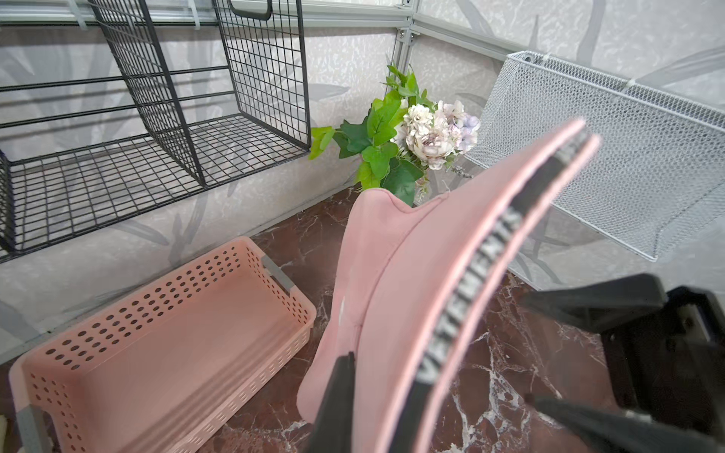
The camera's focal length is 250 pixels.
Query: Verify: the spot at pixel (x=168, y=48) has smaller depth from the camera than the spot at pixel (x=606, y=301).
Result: no
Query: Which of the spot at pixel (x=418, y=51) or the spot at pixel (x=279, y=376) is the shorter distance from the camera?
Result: the spot at pixel (x=279, y=376)
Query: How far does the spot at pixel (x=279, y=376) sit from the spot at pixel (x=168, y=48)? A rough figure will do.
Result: 18 inches
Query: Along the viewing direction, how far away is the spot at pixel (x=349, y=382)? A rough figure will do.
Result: 3 inches
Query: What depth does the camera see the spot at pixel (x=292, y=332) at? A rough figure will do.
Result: 17 inches
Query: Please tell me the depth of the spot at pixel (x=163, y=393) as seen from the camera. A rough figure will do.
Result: 14 inches
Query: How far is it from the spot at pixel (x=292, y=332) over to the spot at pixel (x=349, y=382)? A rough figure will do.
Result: 16 inches
